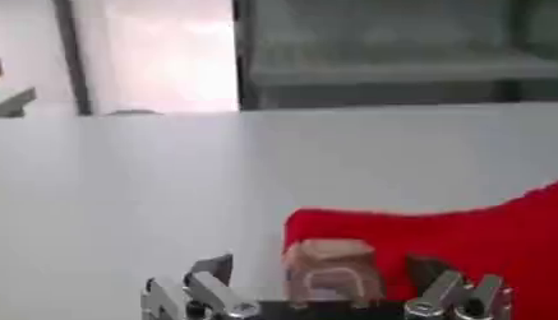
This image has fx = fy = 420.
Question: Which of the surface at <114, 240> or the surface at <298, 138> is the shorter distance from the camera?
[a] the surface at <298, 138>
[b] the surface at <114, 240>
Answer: b

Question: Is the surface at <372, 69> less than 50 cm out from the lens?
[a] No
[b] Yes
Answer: a

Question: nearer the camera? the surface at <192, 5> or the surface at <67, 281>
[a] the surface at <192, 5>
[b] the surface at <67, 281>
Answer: b

